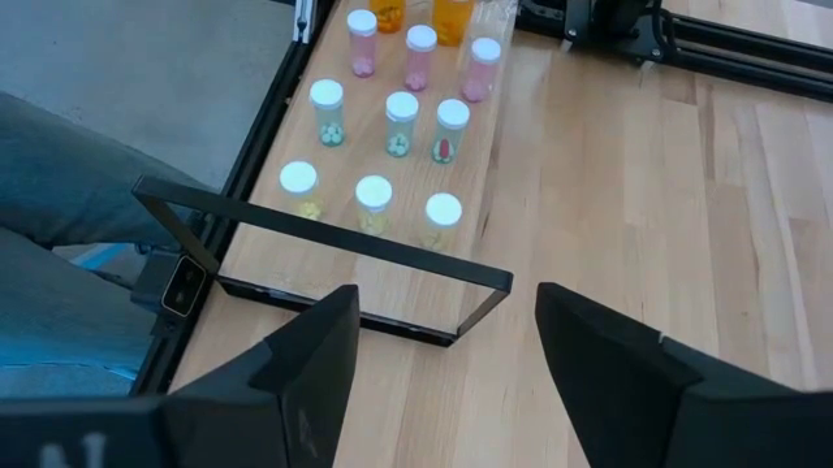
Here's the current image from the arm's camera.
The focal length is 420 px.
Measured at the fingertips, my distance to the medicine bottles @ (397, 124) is 27.0 centimeters.
